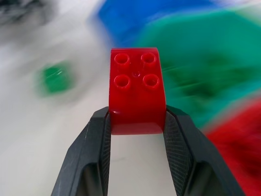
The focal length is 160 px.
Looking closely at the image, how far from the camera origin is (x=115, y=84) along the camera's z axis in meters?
0.089

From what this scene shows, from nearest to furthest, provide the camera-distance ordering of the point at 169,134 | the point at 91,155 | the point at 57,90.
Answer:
the point at 91,155
the point at 169,134
the point at 57,90

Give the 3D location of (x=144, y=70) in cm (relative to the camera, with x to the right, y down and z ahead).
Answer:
(1.0, -1.6, 9.6)

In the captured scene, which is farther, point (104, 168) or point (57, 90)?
point (57, 90)

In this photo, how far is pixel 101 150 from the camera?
0.061m

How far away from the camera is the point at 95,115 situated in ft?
0.264

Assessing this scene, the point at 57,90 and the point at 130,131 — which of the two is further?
the point at 57,90

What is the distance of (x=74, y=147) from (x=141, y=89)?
0.151 feet

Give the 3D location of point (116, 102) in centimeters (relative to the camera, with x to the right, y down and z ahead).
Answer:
(-0.7, 0.2, 8.7)

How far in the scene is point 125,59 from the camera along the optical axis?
10.0 centimetres

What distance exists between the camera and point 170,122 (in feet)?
0.264

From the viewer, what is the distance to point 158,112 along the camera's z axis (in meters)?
0.086

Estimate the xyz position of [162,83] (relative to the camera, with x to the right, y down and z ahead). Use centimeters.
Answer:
(2.0, -0.8, 9.2)

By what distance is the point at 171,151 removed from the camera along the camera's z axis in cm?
7.8

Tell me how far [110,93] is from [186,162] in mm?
51

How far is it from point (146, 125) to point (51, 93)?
0.159 metres

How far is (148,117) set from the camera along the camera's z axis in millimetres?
87

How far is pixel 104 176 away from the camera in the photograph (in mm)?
65

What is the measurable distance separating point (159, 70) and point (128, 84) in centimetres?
2.2

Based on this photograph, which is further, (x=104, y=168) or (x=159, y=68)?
(x=159, y=68)

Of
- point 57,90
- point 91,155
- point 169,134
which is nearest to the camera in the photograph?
point 91,155

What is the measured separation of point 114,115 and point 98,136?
0.072ft
